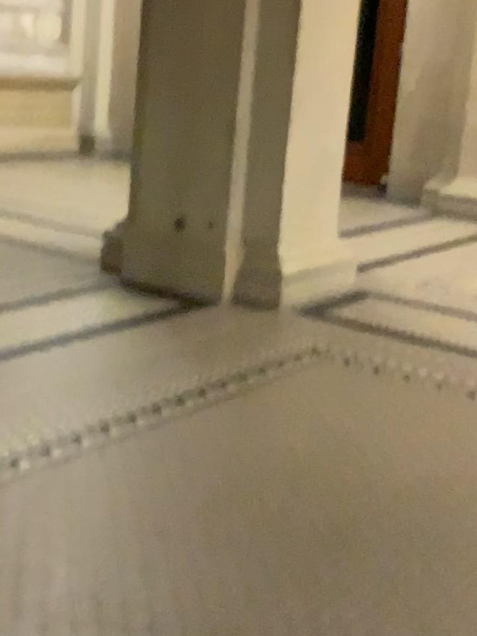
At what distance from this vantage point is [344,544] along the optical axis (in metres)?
2.58

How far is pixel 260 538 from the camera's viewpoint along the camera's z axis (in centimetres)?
256

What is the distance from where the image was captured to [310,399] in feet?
11.6

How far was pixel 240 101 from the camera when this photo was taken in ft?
15.8

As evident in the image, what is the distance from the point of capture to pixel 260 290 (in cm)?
484

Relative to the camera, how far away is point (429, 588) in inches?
95.3

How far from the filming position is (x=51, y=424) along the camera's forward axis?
123 inches

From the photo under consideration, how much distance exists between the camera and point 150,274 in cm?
494

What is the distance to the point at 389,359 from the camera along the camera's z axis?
13.3ft

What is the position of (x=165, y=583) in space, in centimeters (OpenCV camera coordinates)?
(-16, 56, 232)

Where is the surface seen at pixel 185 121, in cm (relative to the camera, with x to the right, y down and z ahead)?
(-24, -91, 489)

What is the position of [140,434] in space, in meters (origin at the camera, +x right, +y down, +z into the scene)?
(-0.28, 0.33, 3.12)
